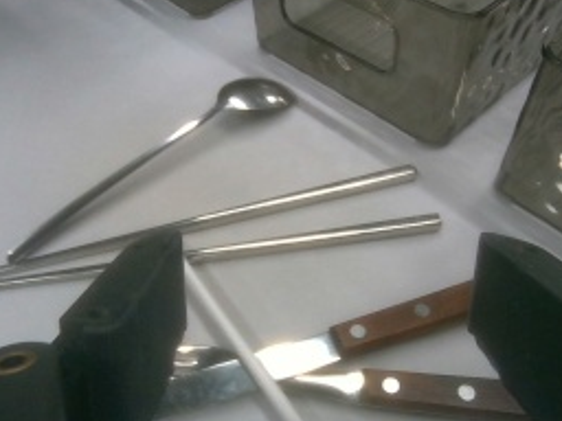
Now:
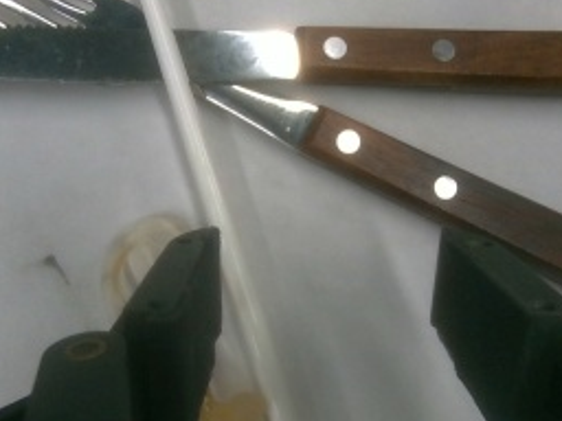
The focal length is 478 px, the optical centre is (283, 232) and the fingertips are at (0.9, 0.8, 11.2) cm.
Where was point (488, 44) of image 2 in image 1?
[446, 297]
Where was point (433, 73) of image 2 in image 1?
[422, 325]
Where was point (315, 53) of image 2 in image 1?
[347, 339]
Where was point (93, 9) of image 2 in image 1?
[199, 359]
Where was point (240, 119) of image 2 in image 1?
[314, 396]
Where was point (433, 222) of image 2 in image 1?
out of view
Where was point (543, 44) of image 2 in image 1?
[476, 286]
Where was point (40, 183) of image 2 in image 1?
out of view
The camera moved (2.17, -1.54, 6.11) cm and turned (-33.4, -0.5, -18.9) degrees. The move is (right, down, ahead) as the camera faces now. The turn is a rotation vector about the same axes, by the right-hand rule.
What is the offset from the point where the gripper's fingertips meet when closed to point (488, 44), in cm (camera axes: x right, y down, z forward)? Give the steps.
In image 1: (446, 297)
Lens distortion: small, but the point shifts too little to triangulate reliably
Estimated depth ≈ 12.0 cm
Right of the camera = (x - centre x) · depth / focal length = (488 - 283) · 12.0 / 478 = 5.1 cm
Down from the camera = (y - centre y) · depth / focal length = (44 - 232) · 12.0 / 478 = -4.7 cm
Offset = (right, down, depth) - fingertips = (5.1, -4.7, 12.0) - (0.9, 0.8, 11.2) = (4.2, -5.5, 0.8) cm
Would the fingertips close on that exact spot? no
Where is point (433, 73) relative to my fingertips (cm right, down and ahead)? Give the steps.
In image 1: (422, 325)
Lens distortion: small, but the point shifts too little to triangulate reliably
Estimated depth ≈ 11.9 cm
Right of the camera = (x - centre x) · depth / focal length = (433 - 283) · 11.9 / 478 = 3.7 cm
Down from the camera = (y - centre y) · depth / focal length = (73 - 232) · 11.9 / 478 = -4.0 cm
Offset = (right, down, depth) - fingertips = (3.7, -4.0, 11.9) - (0.9, 0.8, 11.2) = (2.8, -4.8, 0.7) cm
Would the fingertips close on that exact spot? no
